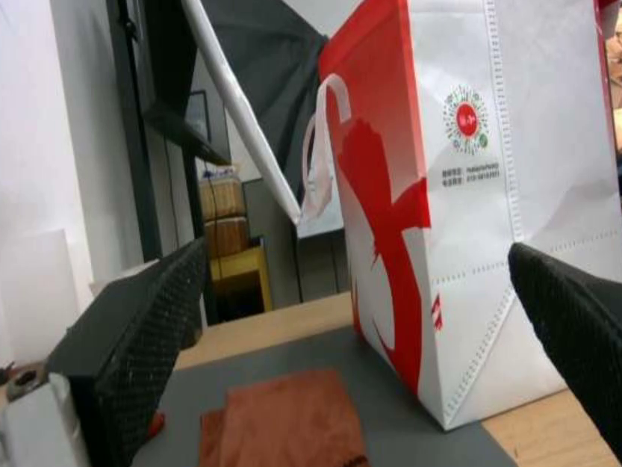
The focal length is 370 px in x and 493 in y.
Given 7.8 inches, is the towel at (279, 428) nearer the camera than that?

nope

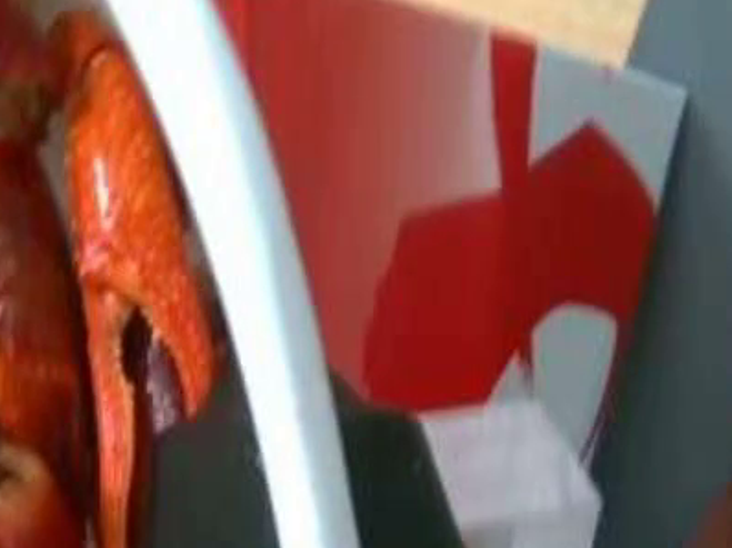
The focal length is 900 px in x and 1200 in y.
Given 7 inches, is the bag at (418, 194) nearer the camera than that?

nope

